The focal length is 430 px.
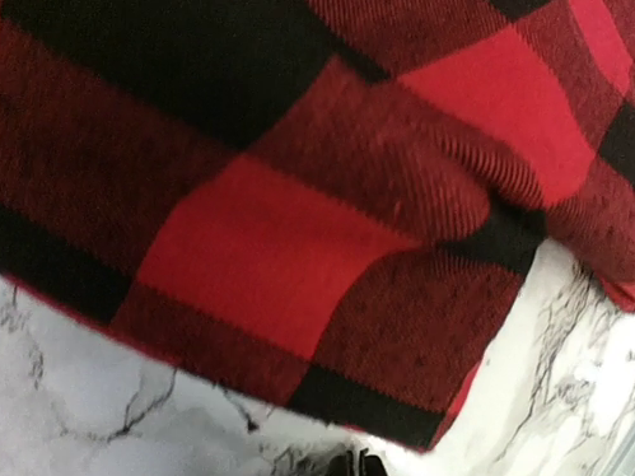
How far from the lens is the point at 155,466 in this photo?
0.079 m

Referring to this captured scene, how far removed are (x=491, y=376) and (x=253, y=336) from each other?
6.8 centimetres

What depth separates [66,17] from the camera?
57mm

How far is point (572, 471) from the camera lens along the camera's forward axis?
126 millimetres

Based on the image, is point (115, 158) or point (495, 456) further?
point (495, 456)

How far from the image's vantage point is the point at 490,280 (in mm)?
93

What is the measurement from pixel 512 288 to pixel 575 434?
0.258 ft

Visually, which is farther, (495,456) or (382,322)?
(495,456)

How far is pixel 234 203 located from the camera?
7.3 centimetres

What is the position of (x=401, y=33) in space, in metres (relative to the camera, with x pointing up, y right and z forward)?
(0.042, 0.016, 0.079)

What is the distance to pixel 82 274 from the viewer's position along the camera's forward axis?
7.0 cm

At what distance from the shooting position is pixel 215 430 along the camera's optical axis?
3.28 inches

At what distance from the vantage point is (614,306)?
0.415ft

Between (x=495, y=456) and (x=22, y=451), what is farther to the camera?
(x=495, y=456)

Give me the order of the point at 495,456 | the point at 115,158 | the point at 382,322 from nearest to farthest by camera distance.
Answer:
the point at 115,158
the point at 382,322
the point at 495,456

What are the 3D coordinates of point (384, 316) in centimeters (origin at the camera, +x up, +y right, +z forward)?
(-1.6, 1.4, 8.9)

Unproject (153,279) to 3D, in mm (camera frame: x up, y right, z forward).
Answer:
(-7, -30, 74)

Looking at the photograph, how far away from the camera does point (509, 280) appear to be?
95 mm

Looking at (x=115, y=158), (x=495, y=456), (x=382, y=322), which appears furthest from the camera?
(x=495, y=456)

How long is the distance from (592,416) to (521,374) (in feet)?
0.171

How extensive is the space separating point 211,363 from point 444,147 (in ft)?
0.202

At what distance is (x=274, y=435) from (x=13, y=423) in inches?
2.27

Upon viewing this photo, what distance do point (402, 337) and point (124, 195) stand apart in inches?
2.48
